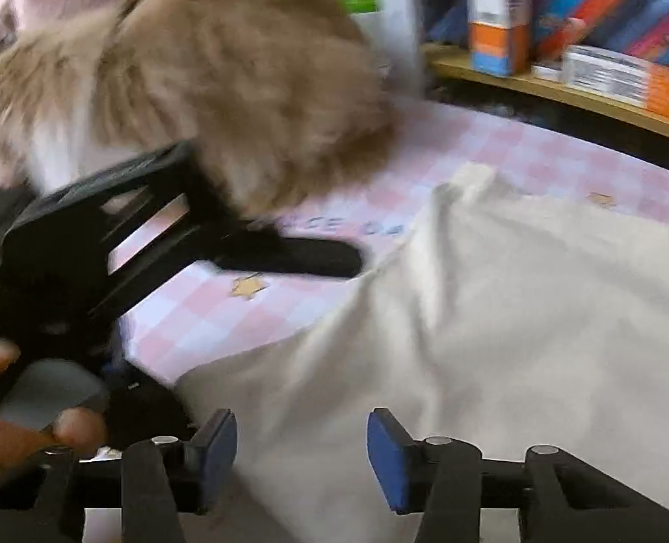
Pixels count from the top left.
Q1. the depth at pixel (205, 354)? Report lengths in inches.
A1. 11.6 inches

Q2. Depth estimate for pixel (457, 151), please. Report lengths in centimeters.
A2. 43.5 centimeters

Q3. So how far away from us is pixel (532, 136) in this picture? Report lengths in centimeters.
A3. 44.1 centimeters

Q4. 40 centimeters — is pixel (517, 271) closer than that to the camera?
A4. Yes

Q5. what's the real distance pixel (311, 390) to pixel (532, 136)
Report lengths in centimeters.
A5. 34.1 centimeters

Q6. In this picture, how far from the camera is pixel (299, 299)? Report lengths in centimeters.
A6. 31.6 centimeters

